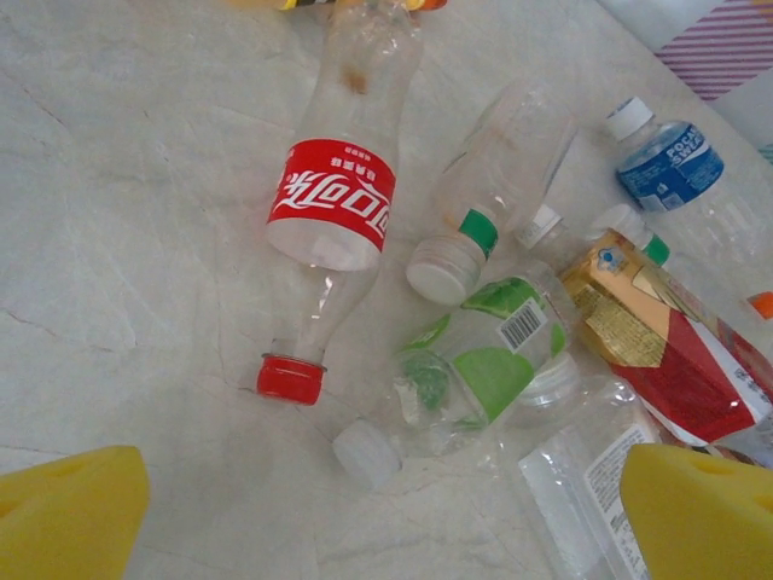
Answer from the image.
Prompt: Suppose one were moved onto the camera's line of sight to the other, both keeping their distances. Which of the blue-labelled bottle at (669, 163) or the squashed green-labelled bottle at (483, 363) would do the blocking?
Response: The squashed green-labelled bottle

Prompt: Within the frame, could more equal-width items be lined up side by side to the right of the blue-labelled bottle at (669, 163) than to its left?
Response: No

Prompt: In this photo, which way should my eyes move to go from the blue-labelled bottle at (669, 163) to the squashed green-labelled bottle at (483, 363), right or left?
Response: Left

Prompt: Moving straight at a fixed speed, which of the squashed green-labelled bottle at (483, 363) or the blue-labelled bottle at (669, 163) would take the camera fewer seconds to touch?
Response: The squashed green-labelled bottle

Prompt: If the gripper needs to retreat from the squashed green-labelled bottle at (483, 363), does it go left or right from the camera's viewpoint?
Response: Left

